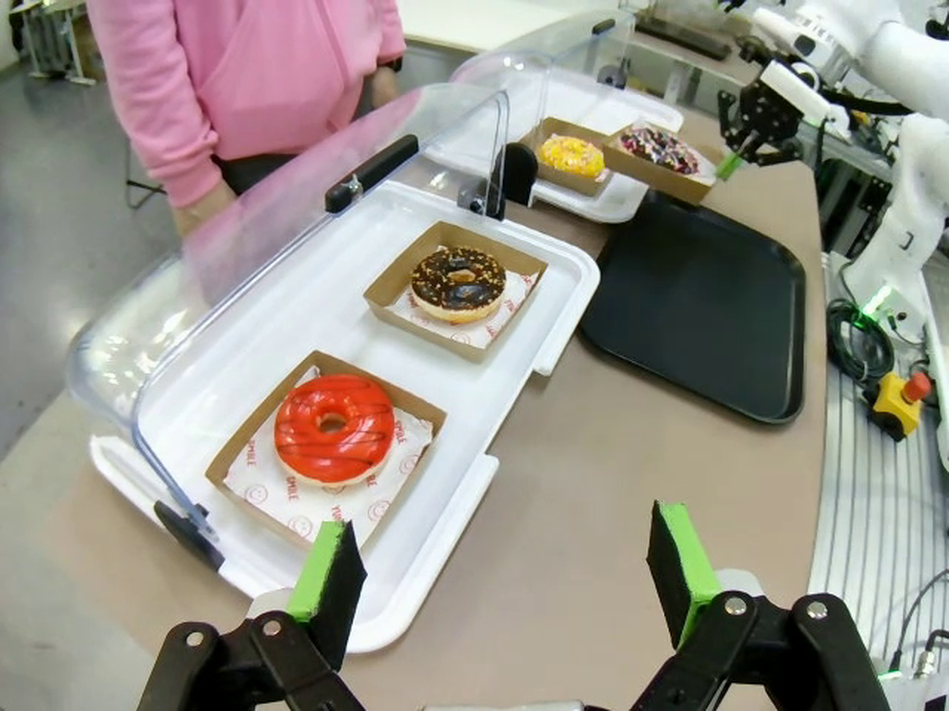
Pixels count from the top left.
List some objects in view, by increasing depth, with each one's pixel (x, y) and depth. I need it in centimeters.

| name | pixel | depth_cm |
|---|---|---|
| clear plastic lid | [122, 353] | 24.6 |
| red frosted donut | [338, 430] | 40.7 |
| brown cardboard box | [390, 285] | 52.1 |
| chocolate frosted donut | [460, 285] | 52.3 |
| white plastic tray | [312, 299] | 52.8 |
| brown cardboard box | [690, 190] | 55.6 |
| dark sprinkled donut | [656, 145] | 56.4 |
| black tray | [699, 299] | 58.6 |
| red emergency stop button | [918, 385] | 61.3 |
| brown cardboard box | [589, 187] | 67.7 |
| yellow frosted donut | [570, 154] | 69.7 |
| clear plastic lid | [577, 70] | 84.3 |
| white plastic tray | [573, 97] | 88.1 |

